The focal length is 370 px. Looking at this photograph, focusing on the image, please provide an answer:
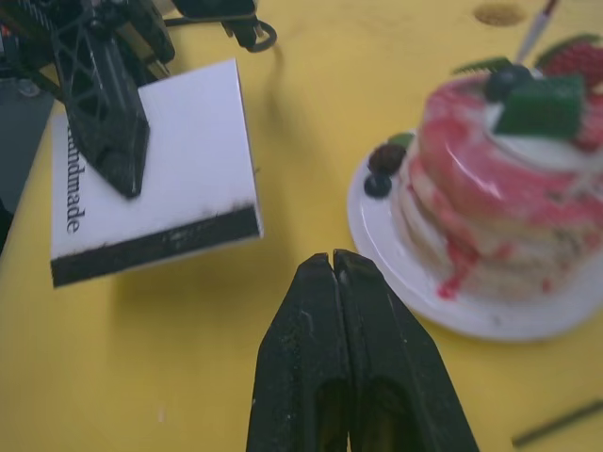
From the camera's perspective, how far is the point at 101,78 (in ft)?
0.44

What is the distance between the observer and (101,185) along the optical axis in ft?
0.44

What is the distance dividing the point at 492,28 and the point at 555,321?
241 mm

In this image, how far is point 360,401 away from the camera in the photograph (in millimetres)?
61

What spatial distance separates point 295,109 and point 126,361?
0.17m

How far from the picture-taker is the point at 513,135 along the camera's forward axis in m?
0.12

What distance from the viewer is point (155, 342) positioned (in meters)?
0.15

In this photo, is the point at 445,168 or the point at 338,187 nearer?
the point at 445,168

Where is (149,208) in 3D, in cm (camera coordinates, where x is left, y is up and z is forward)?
(5.2, 0.5, 12.8)

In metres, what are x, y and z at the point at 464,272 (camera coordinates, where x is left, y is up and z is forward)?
(-0.064, -0.019, 0.145)

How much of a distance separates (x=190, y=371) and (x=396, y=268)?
9.4cm

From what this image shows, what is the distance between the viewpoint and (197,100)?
0.461 feet

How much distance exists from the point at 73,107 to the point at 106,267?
6.0 centimetres

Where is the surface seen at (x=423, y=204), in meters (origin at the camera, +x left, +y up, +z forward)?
(-0.049, 0.008, 0.148)

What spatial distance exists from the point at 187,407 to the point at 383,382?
107mm

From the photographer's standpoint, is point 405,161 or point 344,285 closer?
point 344,285

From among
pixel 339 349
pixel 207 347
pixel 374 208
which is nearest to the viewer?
pixel 339 349

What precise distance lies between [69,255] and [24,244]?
0.242 feet

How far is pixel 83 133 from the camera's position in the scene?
5.21 inches

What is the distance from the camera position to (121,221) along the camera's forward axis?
0.425ft

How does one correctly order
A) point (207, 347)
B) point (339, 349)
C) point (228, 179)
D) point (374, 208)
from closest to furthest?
point (339, 349) < point (228, 179) < point (207, 347) < point (374, 208)

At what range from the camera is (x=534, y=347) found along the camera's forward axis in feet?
0.49

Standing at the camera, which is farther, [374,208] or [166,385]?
[374,208]
